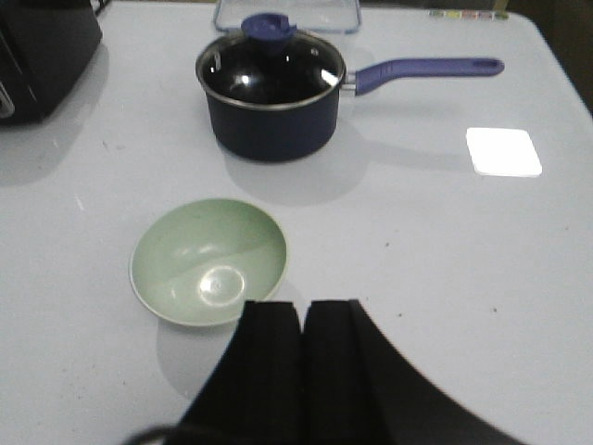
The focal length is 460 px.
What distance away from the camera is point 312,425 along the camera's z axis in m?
0.078

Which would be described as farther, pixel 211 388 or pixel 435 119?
pixel 435 119

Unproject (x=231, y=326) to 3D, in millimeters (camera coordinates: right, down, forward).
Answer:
(-56, 104, 413)

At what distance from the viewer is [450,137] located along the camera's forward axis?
1.918 ft

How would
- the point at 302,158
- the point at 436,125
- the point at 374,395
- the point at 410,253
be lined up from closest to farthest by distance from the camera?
the point at 374,395 → the point at 410,253 → the point at 302,158 → the point at 436,125

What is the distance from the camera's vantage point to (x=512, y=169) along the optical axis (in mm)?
547

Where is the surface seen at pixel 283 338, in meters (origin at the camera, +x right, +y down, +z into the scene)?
(-0.002, 0.027, 0.098)

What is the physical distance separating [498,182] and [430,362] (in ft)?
0.811

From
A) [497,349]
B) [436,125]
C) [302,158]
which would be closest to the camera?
[497,349]

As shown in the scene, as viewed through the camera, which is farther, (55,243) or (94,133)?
(94,133)

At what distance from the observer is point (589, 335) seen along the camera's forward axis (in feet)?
1.347

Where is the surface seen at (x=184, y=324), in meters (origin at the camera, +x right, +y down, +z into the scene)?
(-0.089, 0.092, 0.376)

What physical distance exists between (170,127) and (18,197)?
0.626 ft

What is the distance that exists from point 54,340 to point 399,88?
20.72 inches

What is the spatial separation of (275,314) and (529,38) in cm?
80.9

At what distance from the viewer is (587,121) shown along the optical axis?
60.7 cm

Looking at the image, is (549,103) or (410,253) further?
(549,103)

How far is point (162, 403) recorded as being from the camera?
36.8 centimetres

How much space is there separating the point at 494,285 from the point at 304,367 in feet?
1.315

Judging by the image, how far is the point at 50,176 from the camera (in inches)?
20.92

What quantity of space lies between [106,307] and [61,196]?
0.162 metres

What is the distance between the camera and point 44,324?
1.345 feet

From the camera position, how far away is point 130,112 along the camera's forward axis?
0.612 meters
